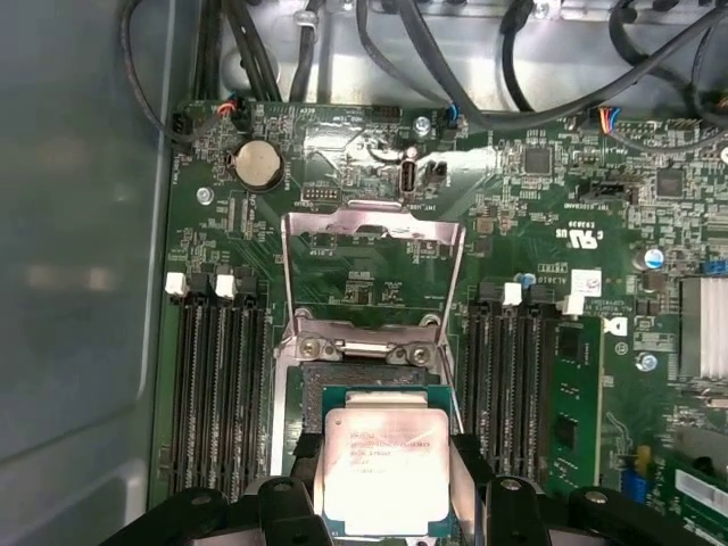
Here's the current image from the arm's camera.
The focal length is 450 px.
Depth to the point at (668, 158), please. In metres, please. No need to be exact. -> Approximately 0.20 m.
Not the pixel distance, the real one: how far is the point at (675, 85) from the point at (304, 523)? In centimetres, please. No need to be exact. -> Approximately 23 cm.
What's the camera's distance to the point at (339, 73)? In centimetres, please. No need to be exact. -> Approximately 22 cm.
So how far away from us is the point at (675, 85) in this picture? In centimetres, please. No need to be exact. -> Approximately 20 cm.
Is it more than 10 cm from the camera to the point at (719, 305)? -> Yes.
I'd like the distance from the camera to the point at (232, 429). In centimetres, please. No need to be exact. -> Approximately 19 cm.
